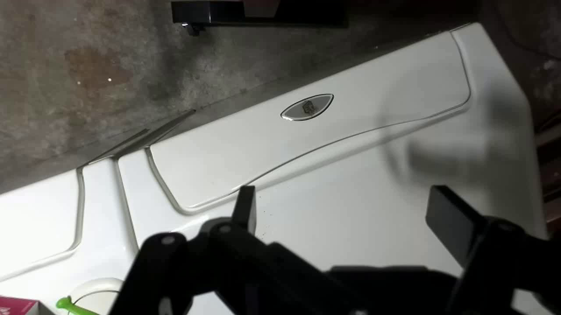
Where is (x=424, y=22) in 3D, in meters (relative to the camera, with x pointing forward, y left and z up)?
(1.544, -0.685, 0.657)

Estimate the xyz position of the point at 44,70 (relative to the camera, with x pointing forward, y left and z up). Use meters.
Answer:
(1.458, 1.072, 0.406)

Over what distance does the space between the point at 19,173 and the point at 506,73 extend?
191.7cm

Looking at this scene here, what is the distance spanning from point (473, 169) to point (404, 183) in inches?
4.98

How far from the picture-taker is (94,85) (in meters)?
1.486

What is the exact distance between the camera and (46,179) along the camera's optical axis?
55.9cm

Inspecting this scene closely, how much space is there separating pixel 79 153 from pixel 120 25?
0.637 m

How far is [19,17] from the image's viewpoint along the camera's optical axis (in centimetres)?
140.0

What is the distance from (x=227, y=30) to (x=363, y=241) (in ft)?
4.116

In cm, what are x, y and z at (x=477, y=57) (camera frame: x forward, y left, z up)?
(58.0, -35.4, 18.5)

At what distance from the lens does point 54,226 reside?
1.750ft

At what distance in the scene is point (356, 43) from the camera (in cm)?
154.4

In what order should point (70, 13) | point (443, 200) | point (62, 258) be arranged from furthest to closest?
point (70, 13)
point (62, 258)
point (443, 200)

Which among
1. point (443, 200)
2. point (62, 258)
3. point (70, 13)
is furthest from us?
point (70, 13)

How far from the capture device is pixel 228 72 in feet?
4.997

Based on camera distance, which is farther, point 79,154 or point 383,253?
point 79,154

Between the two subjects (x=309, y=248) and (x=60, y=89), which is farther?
(x=60, y=89)

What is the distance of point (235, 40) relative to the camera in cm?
149.9

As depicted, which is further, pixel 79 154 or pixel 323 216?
pixel 79 154

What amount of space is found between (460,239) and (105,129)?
65.92 inches

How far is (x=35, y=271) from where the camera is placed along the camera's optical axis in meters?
0.527

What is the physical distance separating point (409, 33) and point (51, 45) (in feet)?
5.413

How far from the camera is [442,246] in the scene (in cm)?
56.6
